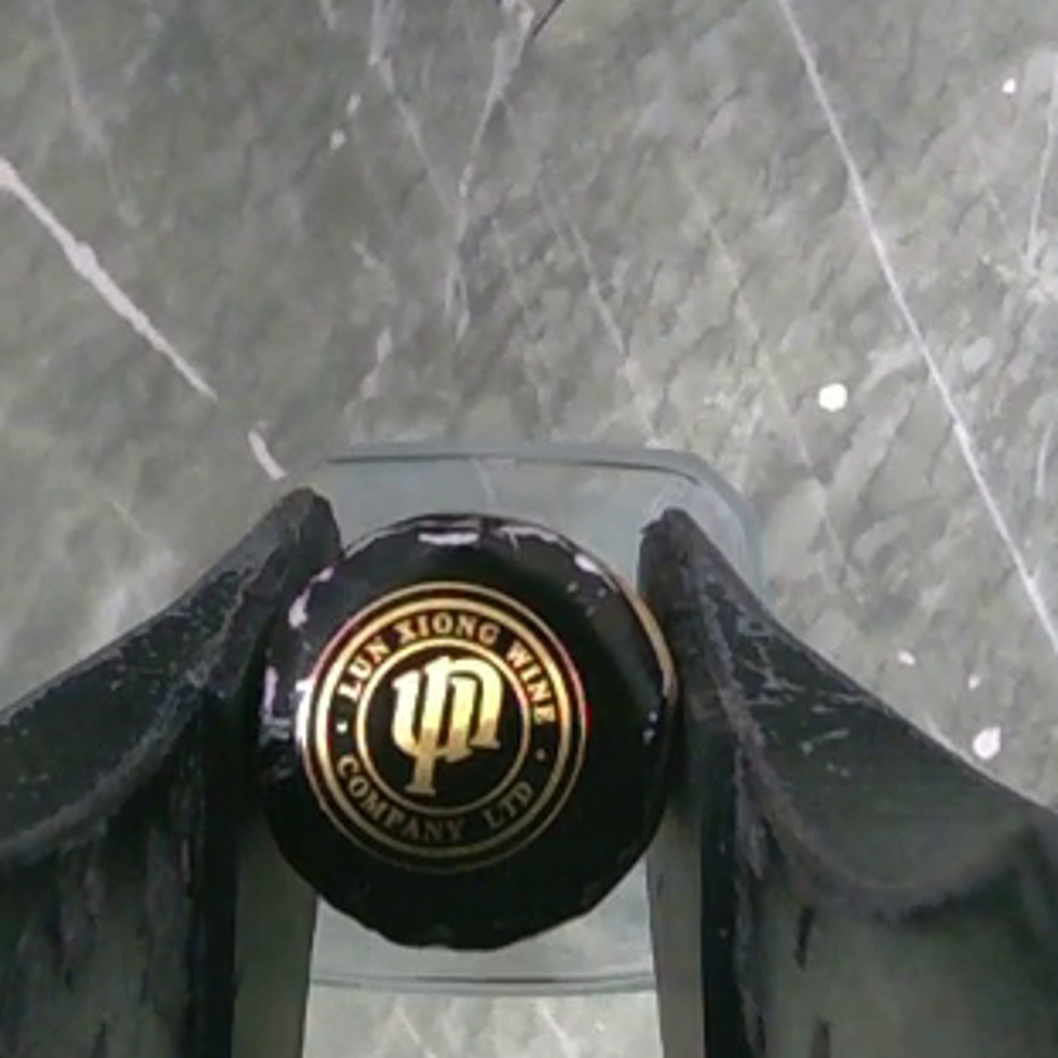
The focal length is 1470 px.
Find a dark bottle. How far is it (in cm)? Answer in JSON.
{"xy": [471, 668], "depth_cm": 10.9}
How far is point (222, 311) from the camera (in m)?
0.379
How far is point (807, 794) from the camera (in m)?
0.077
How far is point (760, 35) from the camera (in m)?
0.394
